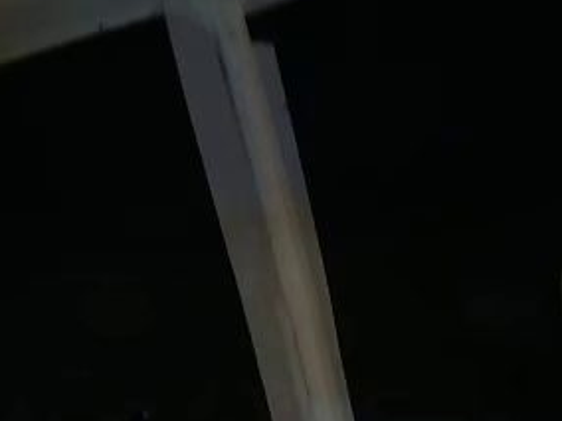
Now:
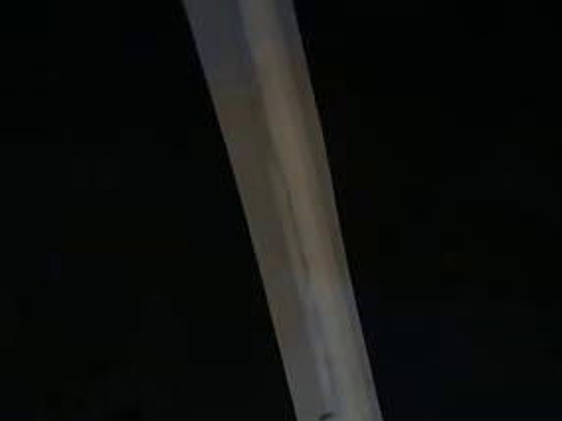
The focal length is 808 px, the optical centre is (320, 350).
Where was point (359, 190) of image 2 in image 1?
[358, 325]
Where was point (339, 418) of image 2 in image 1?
out of view
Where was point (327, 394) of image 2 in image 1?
out of view
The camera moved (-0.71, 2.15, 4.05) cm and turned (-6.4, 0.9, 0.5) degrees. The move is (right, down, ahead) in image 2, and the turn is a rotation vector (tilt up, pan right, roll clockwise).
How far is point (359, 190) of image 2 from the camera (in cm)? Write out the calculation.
Match in image 1: (358, 325)
Lens distortion: small
Corrected for the turn = (358, 325) rotated by (6.4, -0.9, -0.5) degrees = (345, 234)
Disparity in y = 234 - 190 = 44 px
Pixels from centre = 234 - 350 = -116 px
Depth = (focal length * move down - pixels from centre * move ahead) / disparity = (808 * 2.15 - (-116) * 4.05) / 44 = (1737.2 - (-469.8)) / 44 = 2207 / 44 = 50.2 cm
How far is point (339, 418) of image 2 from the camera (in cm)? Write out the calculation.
Match in image 1: out of view, so can't triangulate
Depth ≈ 53.5 cm
